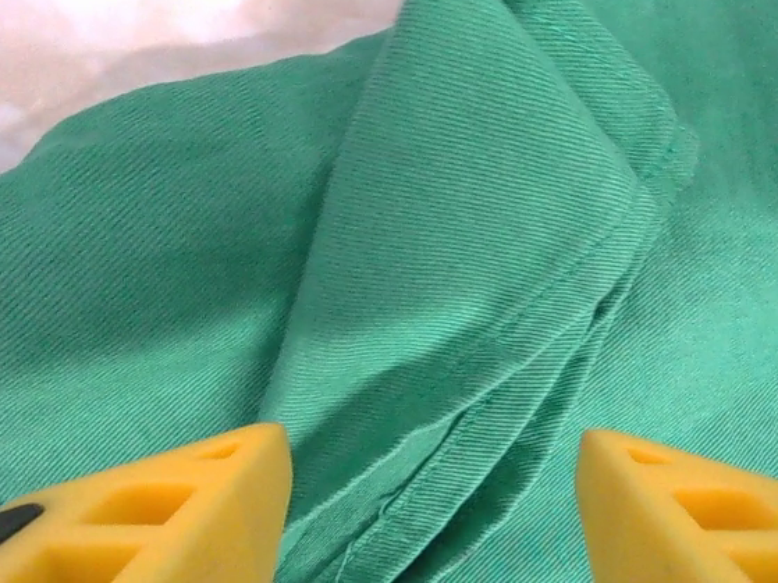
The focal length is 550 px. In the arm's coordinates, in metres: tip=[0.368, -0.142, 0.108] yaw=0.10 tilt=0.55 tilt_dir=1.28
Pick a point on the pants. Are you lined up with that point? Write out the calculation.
Pants: at (482, 194)
Where the gripper would land: (385, 386)
Gap right in the picture ≈ 0.023 m
Gap up in the picture ≈ 0.053 m
Picture right, in the arm's axes = (cos(yaw), sin(yaw)) = (cos(0.10), sin(0.10)) = (0.995, 0.100)
Picture up, in the arm's axes = (-sin(yaw), cos(yaw)) = (-0.100, 0.995)
Move = gap right × picture right + gap up × picture up = 0.023 × (0.995, 0.100) + 0.053 × (-0.100, 0.995) = (0.018, 0.055) m
Goal = tip + move = (0.368, -0.142) + (0.018, 0.055) = (0.386, -0.087) m
Distance to move = √(0.018² + 0.055²) = 0.058 m
Lined up (within 0.02 m)? 0.058 ≥ 0.02, so no
